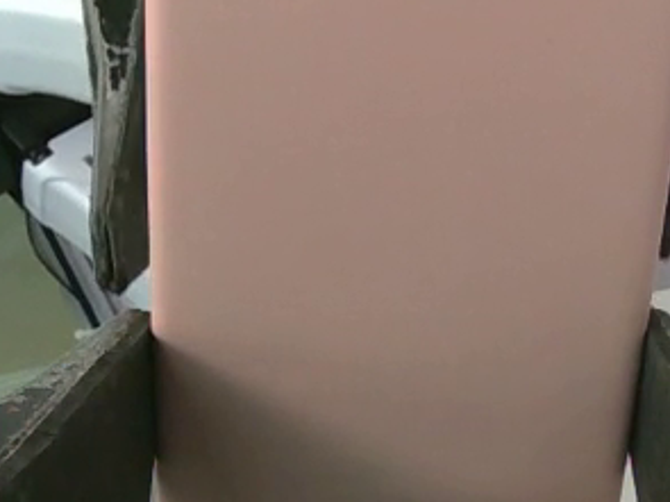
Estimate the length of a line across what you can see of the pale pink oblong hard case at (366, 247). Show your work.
True size ≈ 6.3 cm
Opposite edges: (153, 247), (655, 247)
Apparent size = 655 - 153 = 502 px
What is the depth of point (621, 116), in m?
0.116
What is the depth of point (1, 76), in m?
0.492
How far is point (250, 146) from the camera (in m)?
0.118
